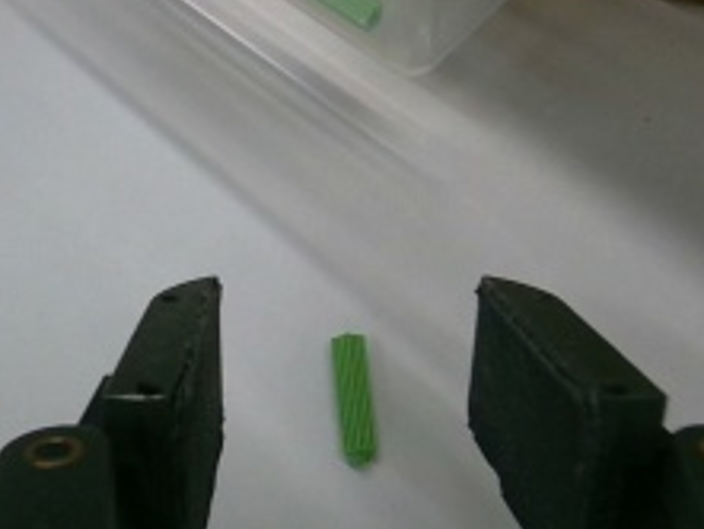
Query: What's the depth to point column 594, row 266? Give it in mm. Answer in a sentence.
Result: Point column 594, row 266 has a depth from the camera of 148 millimetres.
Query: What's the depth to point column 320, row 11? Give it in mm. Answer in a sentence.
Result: Point column 320, row 11 has a depth from the camera of 180 millimetres.
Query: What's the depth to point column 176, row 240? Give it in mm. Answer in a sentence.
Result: Point column 176, row 240 has a depth from the camera of 156 millimetres.
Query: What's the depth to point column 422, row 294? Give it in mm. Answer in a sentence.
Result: Point column 422, row 294 has a depth from the camera of 147 millimetres.
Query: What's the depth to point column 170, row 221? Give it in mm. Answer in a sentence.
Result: Point column 170, row 221 has a depth from the camera of 158 millimetres.
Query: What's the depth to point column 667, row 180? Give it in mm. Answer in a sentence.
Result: Point column 667, row 180 has a depth from the camera of 157 millimetres.
